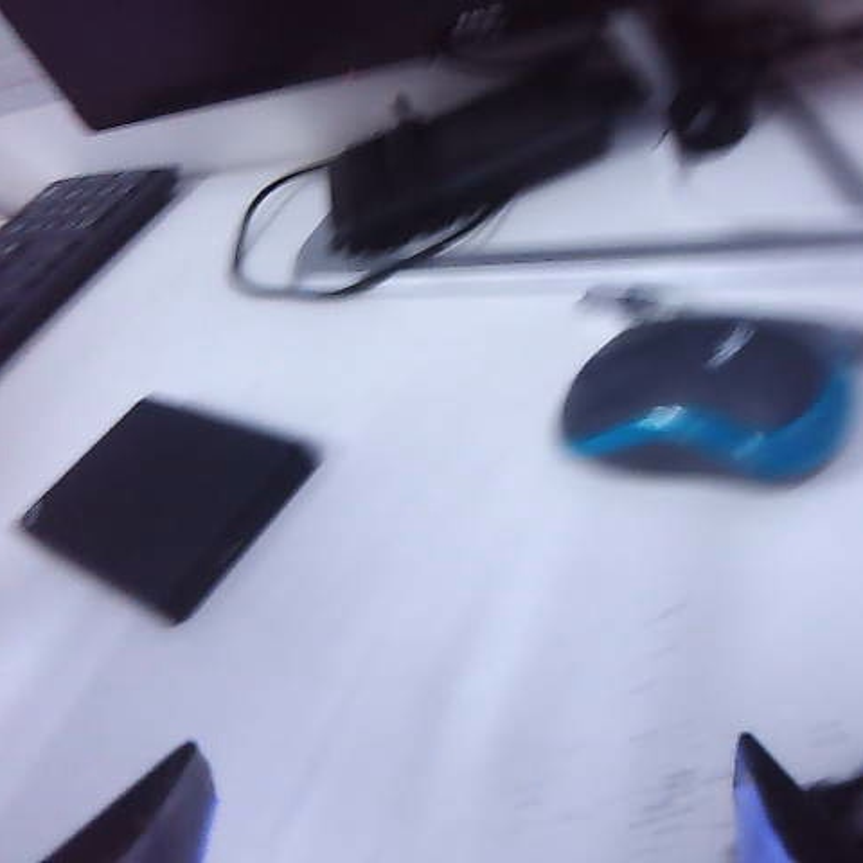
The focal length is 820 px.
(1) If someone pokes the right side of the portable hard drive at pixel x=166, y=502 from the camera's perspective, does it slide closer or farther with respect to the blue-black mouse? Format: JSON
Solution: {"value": "farther"}
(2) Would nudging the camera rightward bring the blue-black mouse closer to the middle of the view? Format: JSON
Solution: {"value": "yes"}
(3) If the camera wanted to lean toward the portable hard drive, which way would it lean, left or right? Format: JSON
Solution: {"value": "left"}
